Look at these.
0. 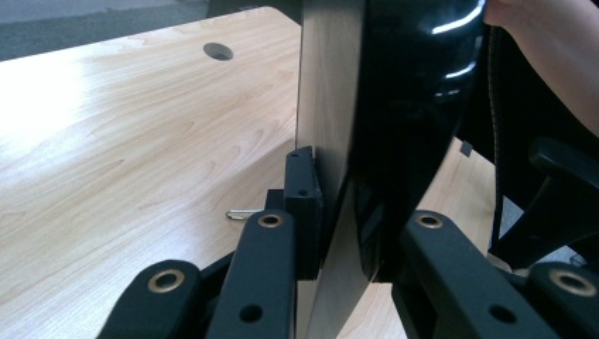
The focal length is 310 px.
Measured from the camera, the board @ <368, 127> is 5.3 cm away.
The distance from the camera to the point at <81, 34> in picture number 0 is 134.7 cm.
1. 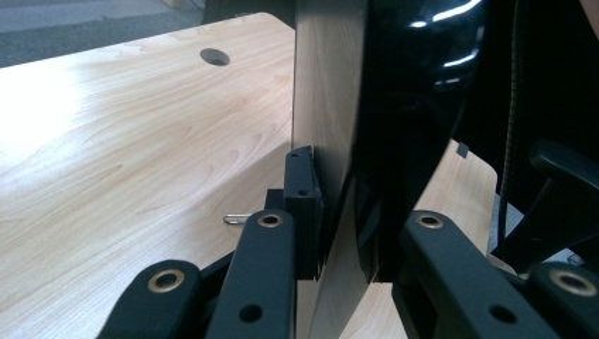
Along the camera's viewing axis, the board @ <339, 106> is 6.5 cm out.
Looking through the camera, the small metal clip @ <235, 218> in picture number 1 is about 32.8 cm away.
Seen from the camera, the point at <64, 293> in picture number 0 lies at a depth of 23.4 cm.
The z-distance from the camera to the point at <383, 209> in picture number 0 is 6.4 cm.
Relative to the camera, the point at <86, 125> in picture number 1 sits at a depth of 33.7 cm.
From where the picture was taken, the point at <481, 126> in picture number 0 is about 61.4 cm away.
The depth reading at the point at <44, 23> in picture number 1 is 135.5 cm.
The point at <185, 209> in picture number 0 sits 31.3 cm from the camera.
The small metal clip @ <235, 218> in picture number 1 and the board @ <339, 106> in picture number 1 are 28.2 cm apart.
